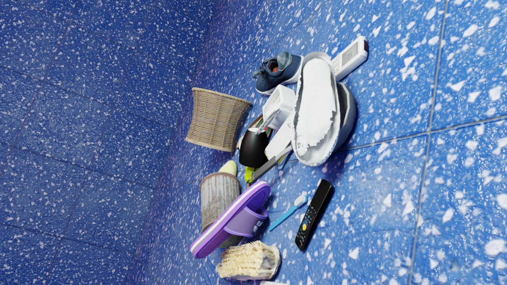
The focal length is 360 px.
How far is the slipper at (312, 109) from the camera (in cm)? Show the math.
Opposite edges: (316, 52), (315, 166)
True size parallel to the image plane ≈ 23.2 cm
Size in the image = √((316 - 315)² + (166 - 52)²) = 114 px
Depth = focal length · true size / size in the image = 360 · 23.2 / 114 = 73.3 cm
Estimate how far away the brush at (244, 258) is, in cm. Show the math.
Opposite edges: (216, 265), (280, 262)
True size parallel to the image plane ≈ 15.9 cm
Size in the image = √((280 - 216)² + (265 - 262)²) = 64 px
Depth = focal length · true size / size in the image = 360 · 15.9 / 64 = 89.4 cm
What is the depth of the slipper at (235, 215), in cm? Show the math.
Opposite edges: (268, 185), (195, 258)
True size parallel to the image plane ≈ 26.3 cm
Size in the image = √((268 - 195)² + (258 - 185)²) = 103 px
Depth = focal length · true size / size in the image = 360 · 26.3 / 103 = 91.9 cm
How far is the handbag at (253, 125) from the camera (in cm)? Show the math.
Opposite edges: (235, 148), (263, 121)
True size parallel to the image plane ≈ 12.3 cm
Size in the image = √((263 - 235)² + (148 - 121)²) = 39 px
Depth = focal length · true size / size in the image = 360 · 12.3 / 39 = 113.5 cm
